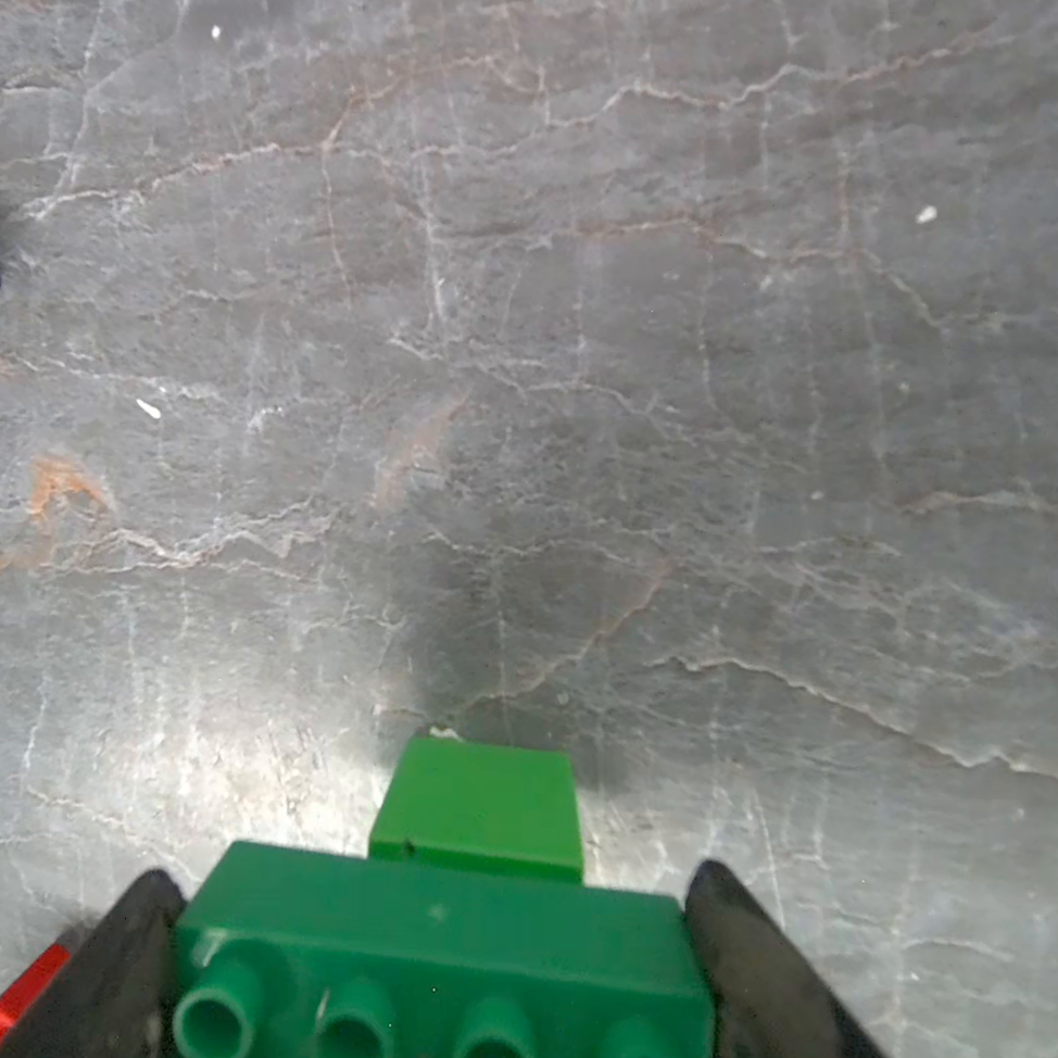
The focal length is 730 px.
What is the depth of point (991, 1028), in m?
0.131
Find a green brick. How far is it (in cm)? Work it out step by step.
Location: (413, 1002)
Opposite edges: (181, 991), (707, 991)
Span in the image = 707 − 181 = 526 px
True span ≈ 5.8 cm
Depth = focal length × true span ÷ span in the image = 730 × 5.8 ÷ 526 = 8.0 cm
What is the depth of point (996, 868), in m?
0.130
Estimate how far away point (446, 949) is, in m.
0.085
